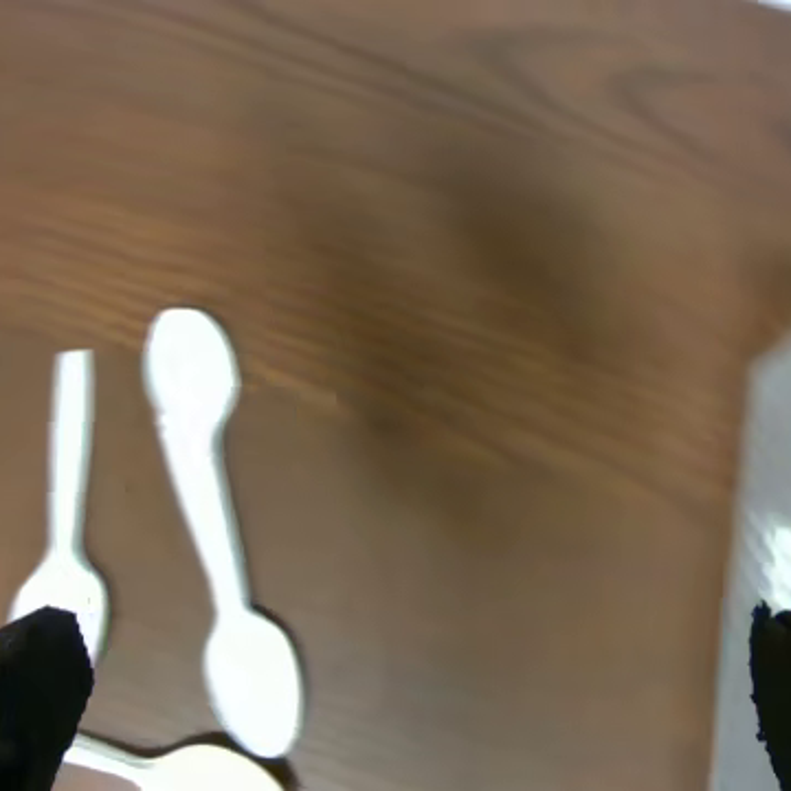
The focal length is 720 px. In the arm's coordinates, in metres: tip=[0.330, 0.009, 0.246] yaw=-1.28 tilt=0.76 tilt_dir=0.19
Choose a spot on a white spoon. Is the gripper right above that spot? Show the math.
White spoon: pixel (190, 359)
Spot straight below the gripper: (355, 626)
Error right in the image ≈ -0.088 m
Error up in the image ≈ 0.128 m
Image right, in the arm's axes = (cos(yaw), sin(yaw)) = (cos(-1.28), sin(-1.28)) = (0.287, -0.958)
Image up, in the arm's axes = (-sin(yaw), cos(yaw)) = (0.958, 0.287)
Move = error right * image right + error up * image up = -0.088 * (0.287, -0.958) + 0.128 * (0.958, 0.287) = (0.097, 0.121) m
New position = tip + move = (0.330, 0.009) + (0.097, 0.121) = (0.427, 0.130) m
Distance to move = sqrt(0.097^2 + 0.121^2) = 0.155 m
Lined up (within 0.02 m)? 0.155 >= 0.02, so no
